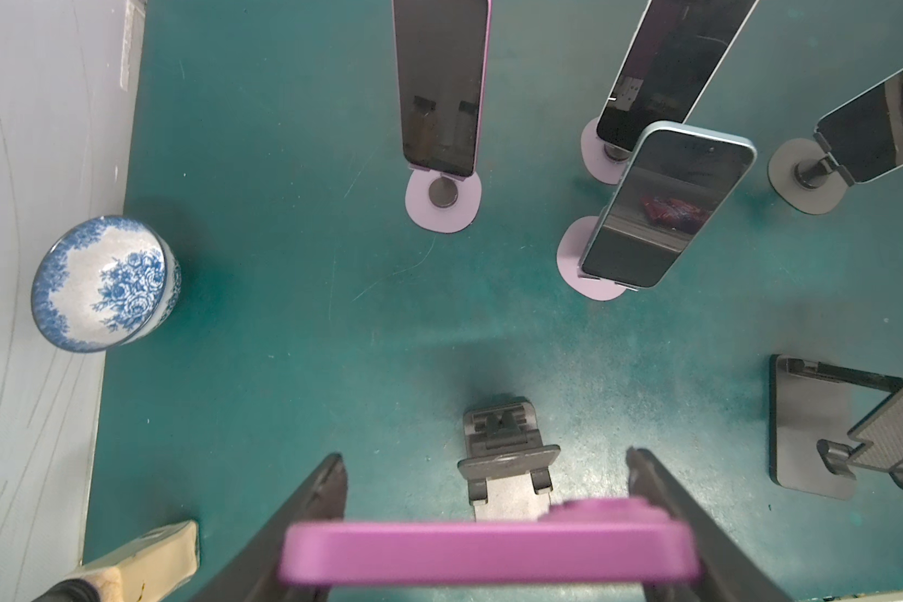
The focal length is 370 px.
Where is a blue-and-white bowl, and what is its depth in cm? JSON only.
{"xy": [106, 286], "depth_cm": 36.8}
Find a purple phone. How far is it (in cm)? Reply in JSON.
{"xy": [441, 1], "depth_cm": 22.6}
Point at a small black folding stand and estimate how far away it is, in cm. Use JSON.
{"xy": [809, 406], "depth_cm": 34.9}
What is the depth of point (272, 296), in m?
0.382
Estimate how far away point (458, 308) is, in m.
0.378
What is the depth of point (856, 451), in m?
0.286
